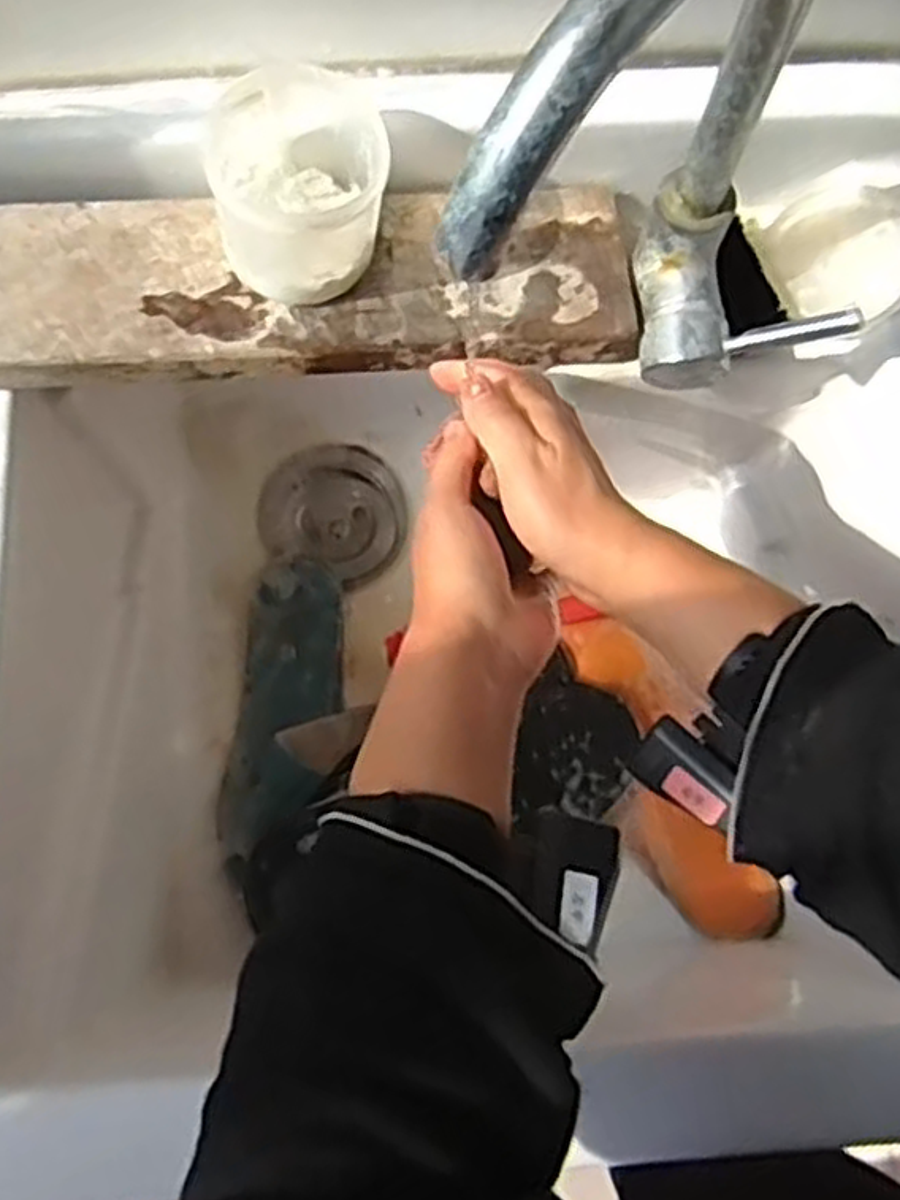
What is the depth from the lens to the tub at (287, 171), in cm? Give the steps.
Edge pixels: (293, 64), (293, 308)
Physical size parallel to the image plane ≈ 12.3 cm
Size in pixels = 308 - 64 = 244 px
Focal length ≈ 1030 px
Distance = focal length * physical size / size in pixels = 1030 * 12.3 / 244 = 51.9 cm
